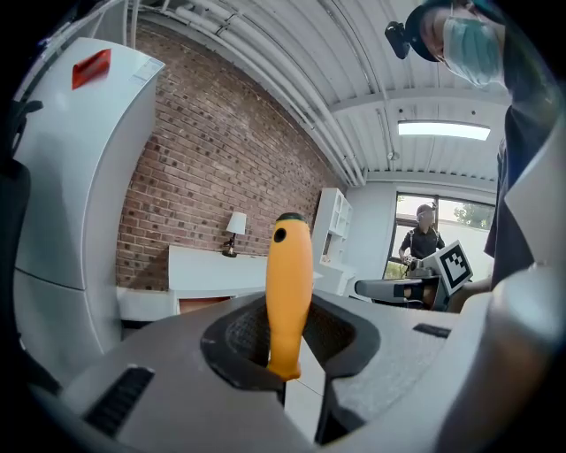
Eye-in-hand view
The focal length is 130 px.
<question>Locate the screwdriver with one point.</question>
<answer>[289, 291]</answer>
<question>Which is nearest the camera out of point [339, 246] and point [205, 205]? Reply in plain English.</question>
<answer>Point [205, 205].</answer>
